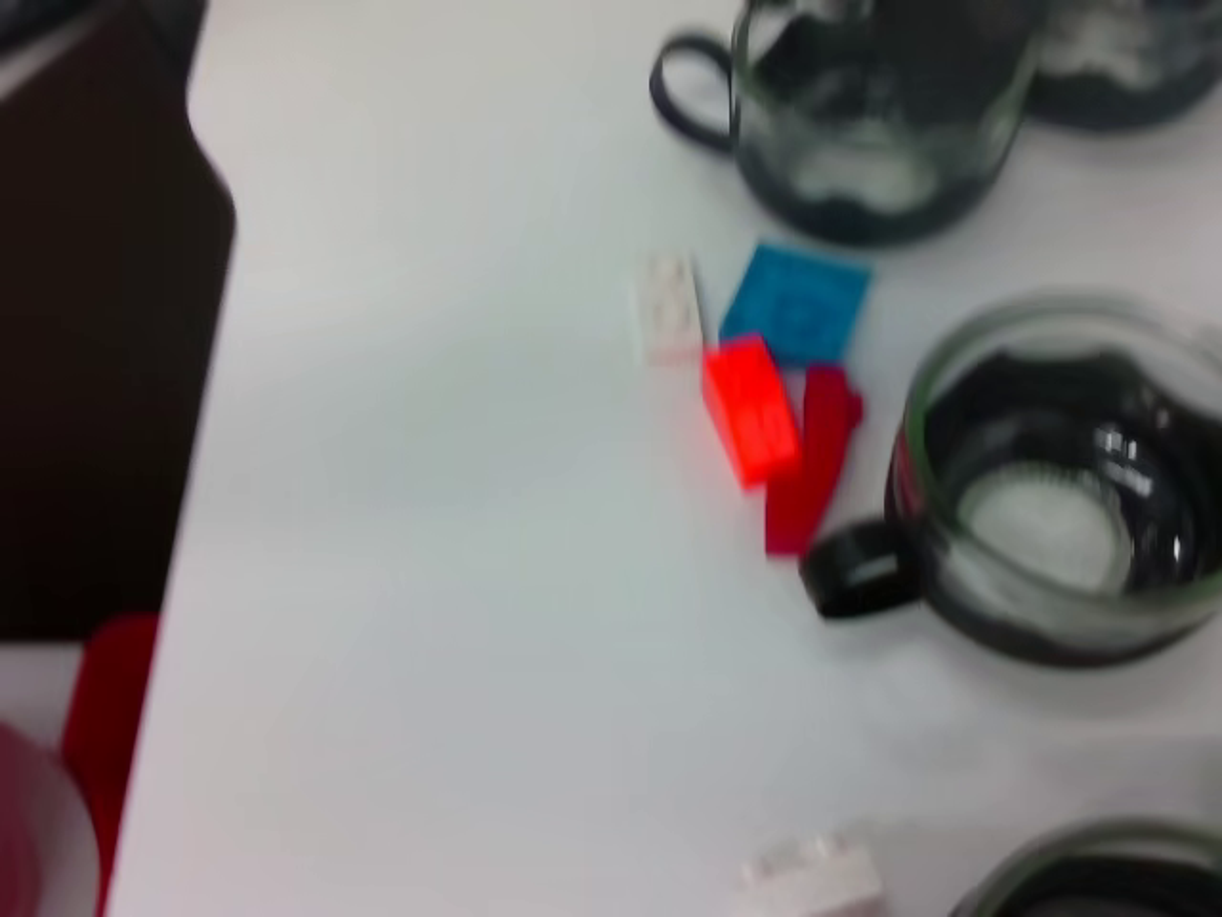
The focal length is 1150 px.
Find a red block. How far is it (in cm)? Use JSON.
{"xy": [751, 411], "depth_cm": 28.0}
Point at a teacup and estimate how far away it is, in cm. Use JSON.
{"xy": [1053, 507], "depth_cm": 27.4}
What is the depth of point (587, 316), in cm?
31.2
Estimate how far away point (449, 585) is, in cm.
27.3
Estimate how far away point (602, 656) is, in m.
0.262
